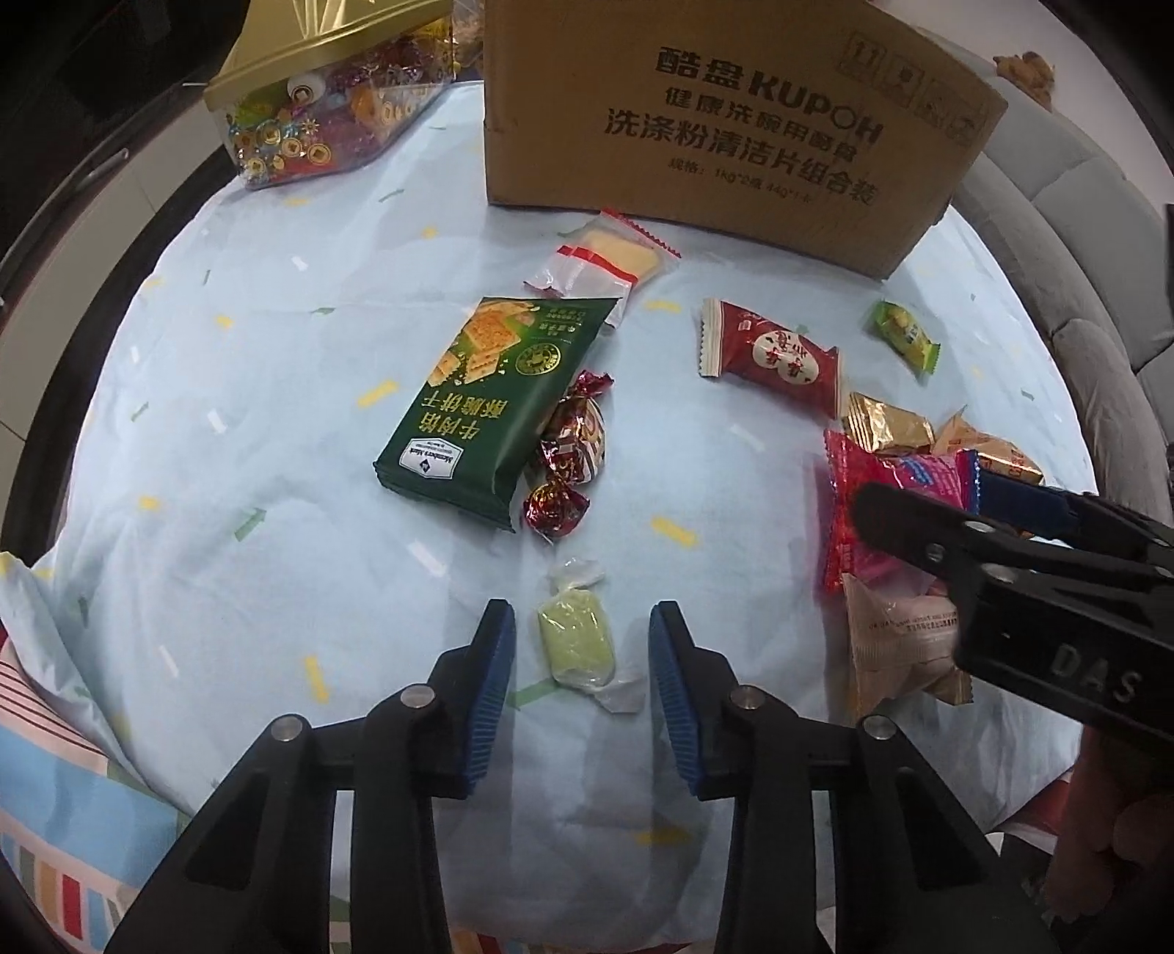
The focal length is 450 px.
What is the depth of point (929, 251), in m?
0.236
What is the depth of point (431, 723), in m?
0.065
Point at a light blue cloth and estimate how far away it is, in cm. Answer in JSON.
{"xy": [257, 412], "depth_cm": 13.9}
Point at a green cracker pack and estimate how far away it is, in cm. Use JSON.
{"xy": [485, 397], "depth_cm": 12.6}
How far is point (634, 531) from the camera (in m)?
0.136
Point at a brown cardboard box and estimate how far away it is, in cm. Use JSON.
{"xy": [734, 125], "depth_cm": 13.3}
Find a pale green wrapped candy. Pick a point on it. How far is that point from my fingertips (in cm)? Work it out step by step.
Where the fingertips would meet: pixel (581, 616), depth ≈ 13.1 cm
Pale green wrapped candy: pixel (577, 646), depth ≈ 11.7 cm
Forward = object depth - fingertip depth = 11.7 - 13.1 = -1.4 cm
Right of the fingertips ≈ -0.1 cm
Down from the fingertips ≈ 0.5 cm
Distance = sqrt(forward^2 + right^2 + down^2) = sqrt((-1.4)^2 + (-0.1)^2 + 0.5^2) = 1.5 cm
